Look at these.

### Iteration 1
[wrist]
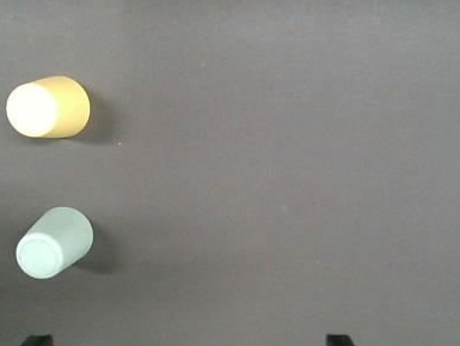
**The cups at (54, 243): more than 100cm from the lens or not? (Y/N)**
N

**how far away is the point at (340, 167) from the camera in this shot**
58.3cm

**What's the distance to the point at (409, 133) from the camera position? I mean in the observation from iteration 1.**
57.6cm

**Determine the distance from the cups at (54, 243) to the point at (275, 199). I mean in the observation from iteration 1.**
27.1cm


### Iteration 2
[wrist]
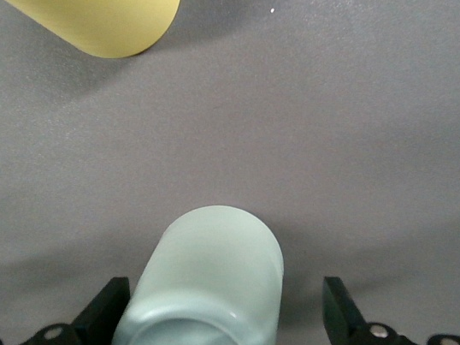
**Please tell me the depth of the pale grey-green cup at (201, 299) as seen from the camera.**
10.7cm

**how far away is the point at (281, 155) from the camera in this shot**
18.0cm

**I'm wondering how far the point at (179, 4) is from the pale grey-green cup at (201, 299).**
14.7cm


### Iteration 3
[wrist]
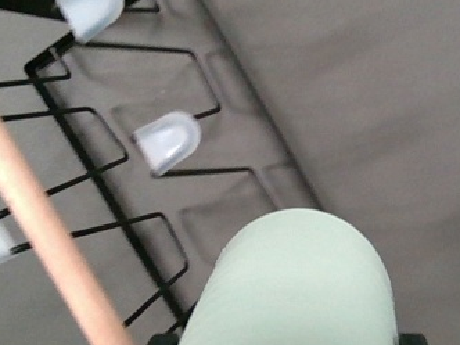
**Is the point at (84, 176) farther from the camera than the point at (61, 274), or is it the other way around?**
the point at (84, 176)

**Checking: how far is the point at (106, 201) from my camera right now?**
40.0cm

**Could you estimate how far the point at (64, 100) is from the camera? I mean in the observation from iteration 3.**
39.9cm

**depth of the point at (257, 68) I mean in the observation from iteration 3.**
36.3cm

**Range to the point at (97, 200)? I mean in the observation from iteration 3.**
40.5cm

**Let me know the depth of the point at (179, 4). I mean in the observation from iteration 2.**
17.4cm

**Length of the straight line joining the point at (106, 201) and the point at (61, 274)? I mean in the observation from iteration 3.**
19.4cm

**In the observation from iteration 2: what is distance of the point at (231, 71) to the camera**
17.6cm

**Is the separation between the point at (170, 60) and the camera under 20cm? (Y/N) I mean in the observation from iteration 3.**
N

